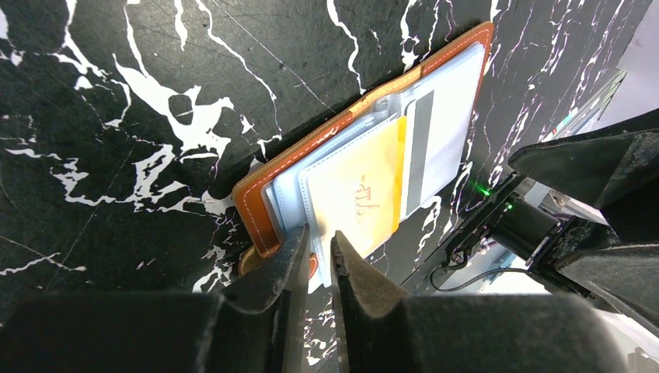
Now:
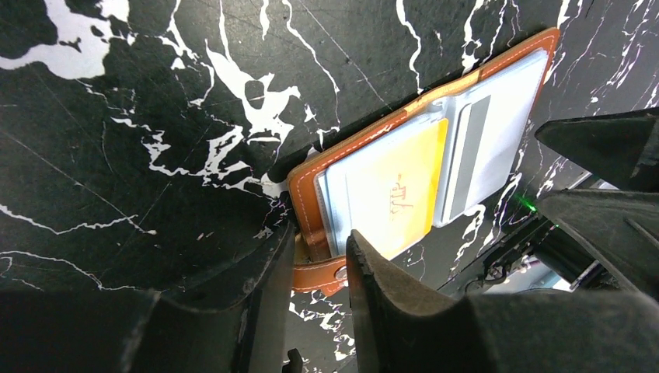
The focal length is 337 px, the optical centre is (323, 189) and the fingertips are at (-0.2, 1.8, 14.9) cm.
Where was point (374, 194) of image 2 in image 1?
[338, 197]
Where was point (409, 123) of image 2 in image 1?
[355, 124]
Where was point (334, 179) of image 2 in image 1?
[284, 188]
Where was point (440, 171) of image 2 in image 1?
[402, 168]
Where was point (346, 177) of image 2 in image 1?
[298, 185]
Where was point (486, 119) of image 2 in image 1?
[432, 114]
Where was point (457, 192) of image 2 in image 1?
[411, 187]
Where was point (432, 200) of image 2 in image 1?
[398, 198]
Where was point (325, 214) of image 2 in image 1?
[277, 225]
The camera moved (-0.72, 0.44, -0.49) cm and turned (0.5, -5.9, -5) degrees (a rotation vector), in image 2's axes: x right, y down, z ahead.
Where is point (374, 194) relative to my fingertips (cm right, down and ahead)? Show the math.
Match in image 1: (338, 197)
Lens distortion: small
With the camera's turn undone = (338, 197) rotated by (-0.5, 5.9, 5) degrees = (372, 203)
Disparity in y = 203 - 194 = 9 px, too small to triangulate
Depth by eye ≈ 15.2 cm
Right of the camera = (x - centre x) · depth / focal length = (374 - 323) · 15.2 / 337 = 2.3 cm
Down from the camera = (y - centre y) · depth / focal length = (194 - 189) · 15.2 / 337 = 0.2 cm
Offset = (right, down, depth) - fingertips = (2.3, 0.2, 15.2) - (-0.2, 1.8, 14.9) = (2.5, -1.6, 0.3) cm
If I closed now, would that point be between the fingertips? maybe
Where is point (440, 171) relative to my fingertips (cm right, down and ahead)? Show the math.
Match in image 1: (402, 168)
Lens distortion: small
With the camera's turn undone = (402, 168) rotated by (-0.5, 5.9, 5) degrees = (441, 179)
Disparity in y = 179 - 171 = 8 px, too small to triangulate
Depth by eye ≈ 17.3 cm
Right of the camera = (x - centre x) · depth / focal length = (440 - 323) · 17.3 / 337 = 6.0 cm
Down from the camera = (y - centre y) · depth / focal length = (171 - 189) · 17.3 / 337 = -0.9 cm
Offset = (right, down, depth) - fingertips = (6.0, -0.9, 17.3) - (-0.2, 1.8, 14.9) = (6.2, -2.7, 2.4) cm
If I closed now, would that point be between the fingertips? no
